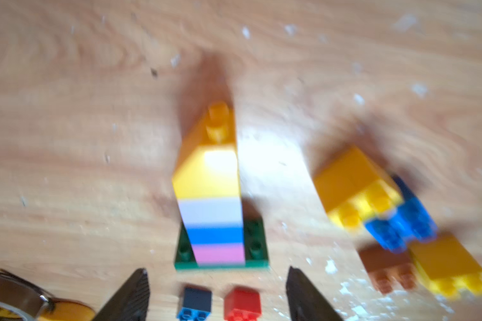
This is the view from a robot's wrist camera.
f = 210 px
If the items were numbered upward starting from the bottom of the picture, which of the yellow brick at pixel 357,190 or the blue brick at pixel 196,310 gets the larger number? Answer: The yellow brick
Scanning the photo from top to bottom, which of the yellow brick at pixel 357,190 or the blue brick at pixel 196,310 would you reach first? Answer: The yellow brick
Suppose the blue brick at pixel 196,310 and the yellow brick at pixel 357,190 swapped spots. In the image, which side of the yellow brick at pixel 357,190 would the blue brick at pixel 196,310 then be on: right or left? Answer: Right
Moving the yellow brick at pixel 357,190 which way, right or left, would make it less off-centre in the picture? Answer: Left
